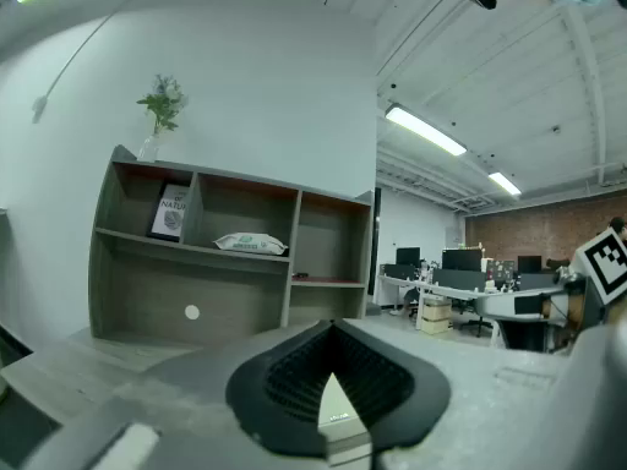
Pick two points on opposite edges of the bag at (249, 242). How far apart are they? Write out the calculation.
Real size ~ 20.2 cm
Edges: (217, 239), (287, 246)
Apparent size = sqrt((287 - 217)**2 + (246 - 239)**2) = 70 px
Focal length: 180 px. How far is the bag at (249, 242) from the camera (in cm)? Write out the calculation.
Distance = focal length * real size / apparent size = 180 * 20.2 / 70 = 51.9 cm
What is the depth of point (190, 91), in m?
0.57
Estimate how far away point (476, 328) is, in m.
2.31
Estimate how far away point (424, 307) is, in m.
2.54
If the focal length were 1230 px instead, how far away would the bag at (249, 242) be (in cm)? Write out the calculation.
Distance = focal length * real size / apparent size = 1230 * 20.2 / 70 = 354.9 cm
